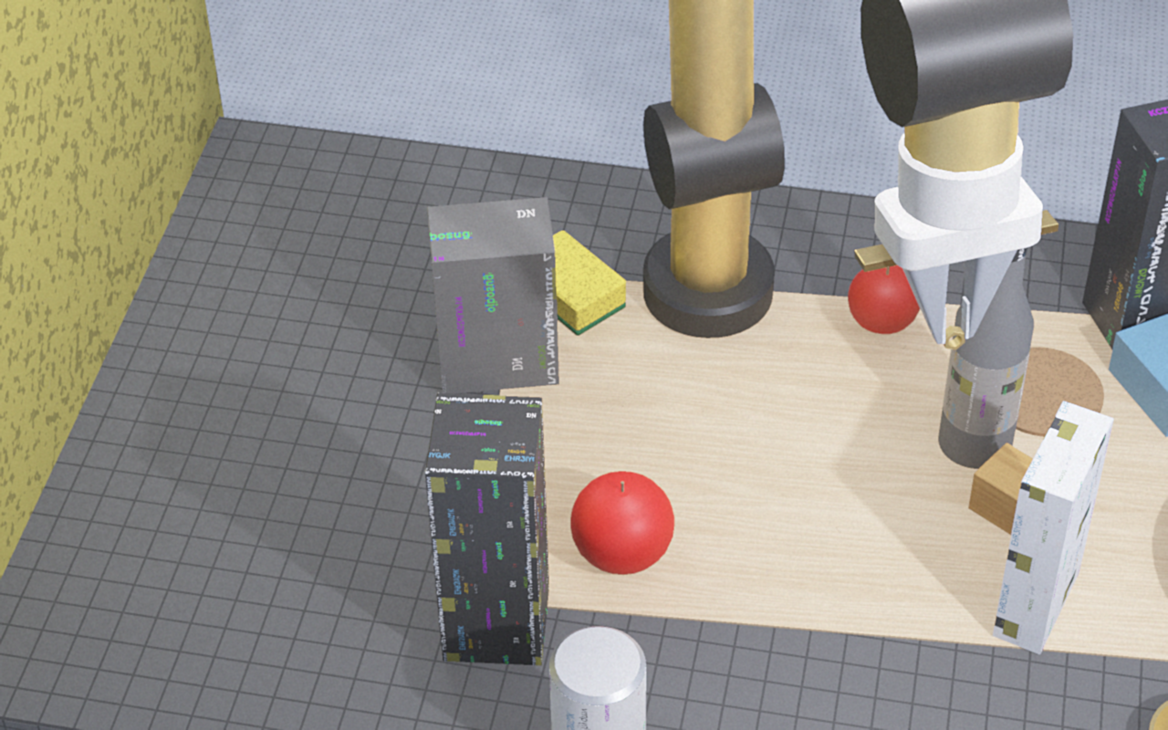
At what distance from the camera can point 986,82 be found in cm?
128.0

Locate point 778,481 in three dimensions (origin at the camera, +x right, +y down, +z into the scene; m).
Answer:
(0.155, 0.093, 1.851)

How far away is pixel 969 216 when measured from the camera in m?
1.342

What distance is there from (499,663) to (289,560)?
0.195 metres

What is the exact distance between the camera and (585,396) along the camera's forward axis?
1918 millimetres

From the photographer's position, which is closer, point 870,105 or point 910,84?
point 910,84

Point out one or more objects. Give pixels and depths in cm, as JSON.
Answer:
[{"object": "bottle", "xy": [988, 375], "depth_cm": 177.9}]

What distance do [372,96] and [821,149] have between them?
678 millimetres

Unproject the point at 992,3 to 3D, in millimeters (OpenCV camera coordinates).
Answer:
(223, -198, 1272)

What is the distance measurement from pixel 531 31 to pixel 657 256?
1.679 metres

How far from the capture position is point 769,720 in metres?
1.696

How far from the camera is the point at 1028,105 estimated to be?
3461mm

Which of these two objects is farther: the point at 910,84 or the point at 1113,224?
the point at 1113,224

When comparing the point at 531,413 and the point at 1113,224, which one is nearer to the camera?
the point at 531,413

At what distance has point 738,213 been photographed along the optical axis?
74.64 inches

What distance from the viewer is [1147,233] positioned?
184.2cm

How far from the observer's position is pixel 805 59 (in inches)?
139.47

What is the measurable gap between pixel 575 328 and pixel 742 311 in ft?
0.463
